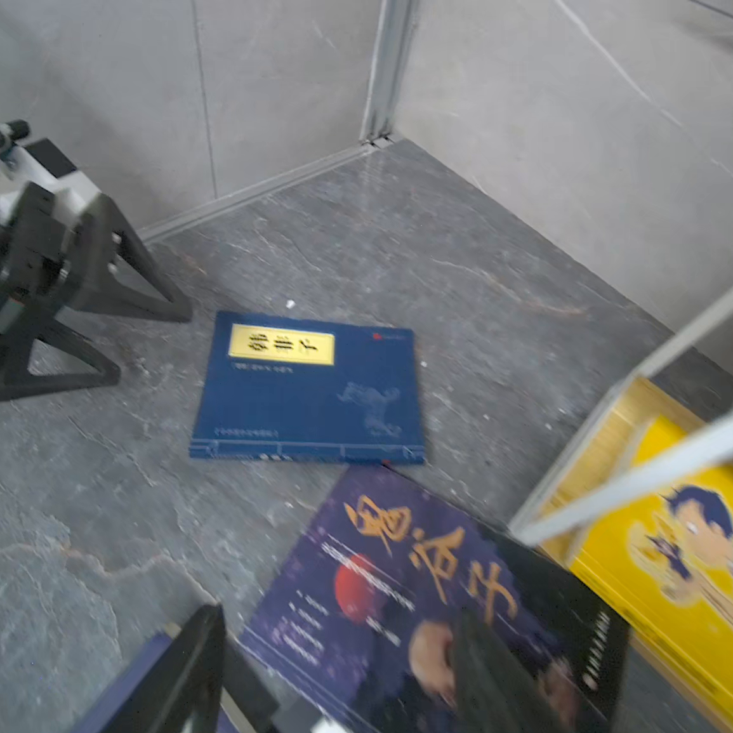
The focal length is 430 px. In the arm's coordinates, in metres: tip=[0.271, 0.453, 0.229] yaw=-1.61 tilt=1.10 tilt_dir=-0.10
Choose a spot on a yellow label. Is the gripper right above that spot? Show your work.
Yellow label: at (282, 346)
Where the gripper would land: (303, 679)
Error right in the image ≈ -0.033 m
Error up in the image ≈ 0.236 m
Image right, in the arm's axes = (cos(yaw), sin(yaw)) = (cos(-1.61), sin(-1.61)) = (-0.039, -0.999)
Image up, in the arm's axes = (-sin(yaw), cos(yaw)) = (0.999, -0.039)
Move = error right × image right + error up × image up = -0.033 × (-0.039, -0.999) + 0.236 × (0.999, -0.039) = (0.237, 0.024) m
Goal = tip + move = (0.271, 0.453) + (0.237, 0.024) = (0.508, 0.477) m
Distance to move = √(0.237² + 0.024²) = 0.238 m
Lined up (within 0.02 m)? 0.238 ≥ 0.02, so no
